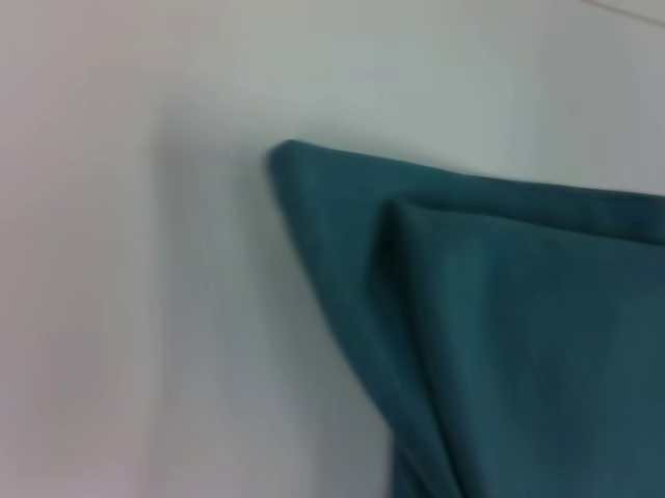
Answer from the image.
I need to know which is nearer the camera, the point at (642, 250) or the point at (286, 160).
point at (286, 160)
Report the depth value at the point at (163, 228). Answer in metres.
0.26
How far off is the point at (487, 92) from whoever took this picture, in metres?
0.32
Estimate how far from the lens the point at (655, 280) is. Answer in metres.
0.33
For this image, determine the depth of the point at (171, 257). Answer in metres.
0.26
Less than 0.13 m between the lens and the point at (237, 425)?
No.
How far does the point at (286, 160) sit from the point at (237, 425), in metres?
0.11
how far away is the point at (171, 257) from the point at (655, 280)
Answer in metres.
0.24
